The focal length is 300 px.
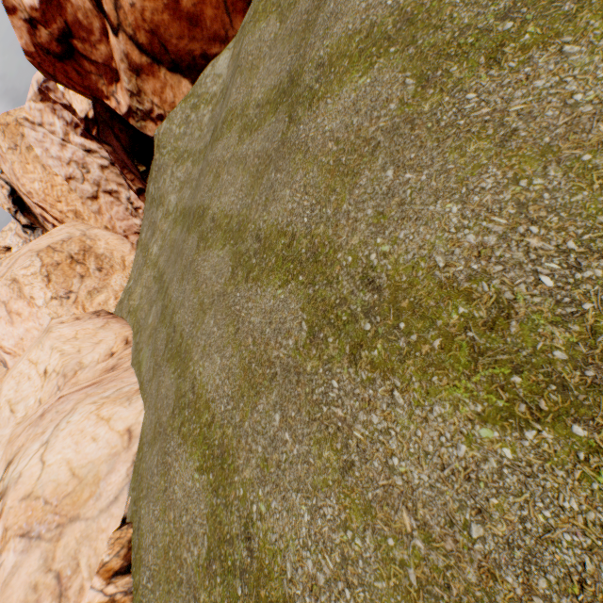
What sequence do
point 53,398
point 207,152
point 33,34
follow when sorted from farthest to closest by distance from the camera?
point 33,34, point 53,398, point 207,152

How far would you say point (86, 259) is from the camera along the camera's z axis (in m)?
23.7

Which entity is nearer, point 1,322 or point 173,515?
point 173,515

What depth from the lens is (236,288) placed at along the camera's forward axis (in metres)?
5.66

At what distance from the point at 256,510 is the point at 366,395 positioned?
1929 mm

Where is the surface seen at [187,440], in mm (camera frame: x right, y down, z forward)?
(-1970, 2411, 5230)

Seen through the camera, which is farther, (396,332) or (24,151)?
(24,151)

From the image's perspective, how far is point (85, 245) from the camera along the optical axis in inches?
969

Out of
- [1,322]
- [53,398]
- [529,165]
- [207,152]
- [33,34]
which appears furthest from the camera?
[1,322]

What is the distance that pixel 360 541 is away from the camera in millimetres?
2400

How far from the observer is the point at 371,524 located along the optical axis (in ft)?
7.82

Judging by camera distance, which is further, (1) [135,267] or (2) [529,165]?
(1) [135,267]

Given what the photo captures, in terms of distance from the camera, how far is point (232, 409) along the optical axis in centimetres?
439

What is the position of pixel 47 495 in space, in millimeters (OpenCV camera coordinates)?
(-7007, 5343, 8320)

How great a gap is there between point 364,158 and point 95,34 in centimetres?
2446

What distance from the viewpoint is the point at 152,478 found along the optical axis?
6109 millimetres

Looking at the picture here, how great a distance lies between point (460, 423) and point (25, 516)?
11491mm

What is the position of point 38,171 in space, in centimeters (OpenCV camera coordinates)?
(-4411, -2186, 5050)

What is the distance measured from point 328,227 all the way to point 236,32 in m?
18.0

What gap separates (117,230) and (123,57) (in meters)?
43.2

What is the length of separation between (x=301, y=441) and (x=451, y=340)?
1.84 meters

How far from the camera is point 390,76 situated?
376 cm

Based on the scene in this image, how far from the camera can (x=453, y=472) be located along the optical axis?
6.97ft
